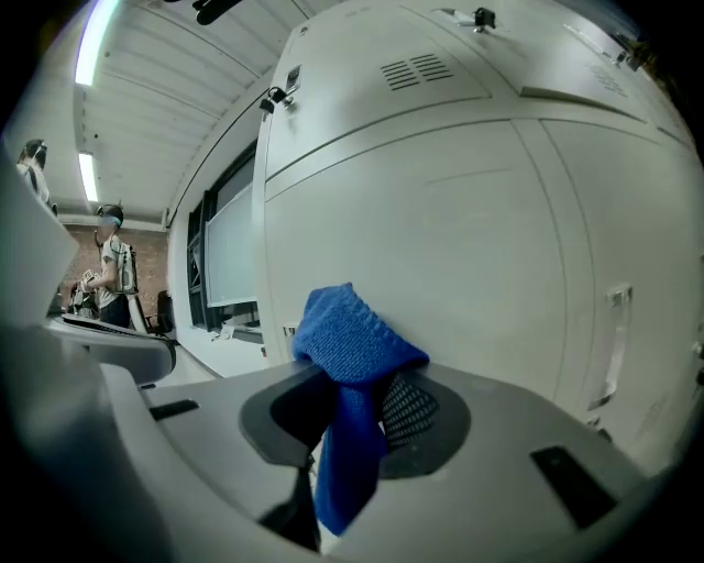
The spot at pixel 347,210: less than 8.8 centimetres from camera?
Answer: No
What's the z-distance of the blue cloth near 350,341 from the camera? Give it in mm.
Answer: Approximately 80 millimetres
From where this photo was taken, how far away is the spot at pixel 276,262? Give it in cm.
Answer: Approximately 17.1 centimetres
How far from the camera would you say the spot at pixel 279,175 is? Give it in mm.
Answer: Approximately 170 millimetres
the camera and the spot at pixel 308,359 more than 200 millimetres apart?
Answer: No
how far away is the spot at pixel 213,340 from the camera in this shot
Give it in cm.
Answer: Approximately 155.1 centimetres
